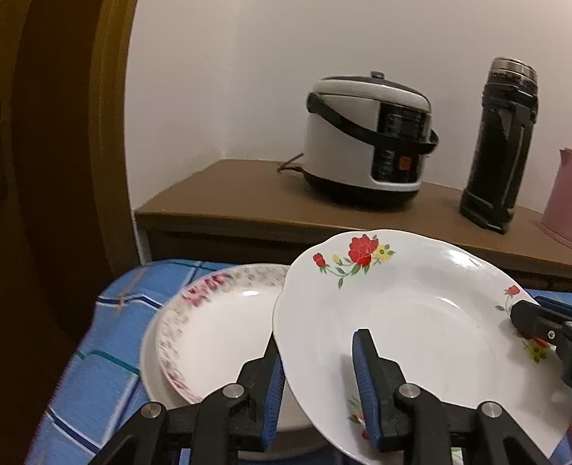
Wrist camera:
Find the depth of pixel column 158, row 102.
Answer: 37.5 cm.
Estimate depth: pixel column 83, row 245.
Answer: 30.7 cm.
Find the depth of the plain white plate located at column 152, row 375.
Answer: 17.6 cm.
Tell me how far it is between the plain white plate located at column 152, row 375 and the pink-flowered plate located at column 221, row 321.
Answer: 8.1 cm.
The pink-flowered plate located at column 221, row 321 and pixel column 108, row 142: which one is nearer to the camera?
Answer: The pink-flowered plate located at column 221, row 321.
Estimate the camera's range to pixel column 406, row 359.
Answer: 12.6 cm.
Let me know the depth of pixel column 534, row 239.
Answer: 40.1 cm.
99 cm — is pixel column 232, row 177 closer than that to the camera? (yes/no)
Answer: Yes.
